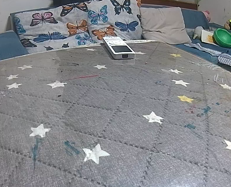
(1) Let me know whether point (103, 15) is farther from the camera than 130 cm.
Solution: Yes.
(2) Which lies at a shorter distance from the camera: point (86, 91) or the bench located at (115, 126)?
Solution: The bench located at (115, 126).
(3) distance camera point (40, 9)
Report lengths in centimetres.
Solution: Around 166.4 cm.
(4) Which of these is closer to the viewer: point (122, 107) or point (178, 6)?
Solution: Point (122, 107).
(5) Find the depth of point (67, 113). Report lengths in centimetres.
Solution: Around 24.8 cm.
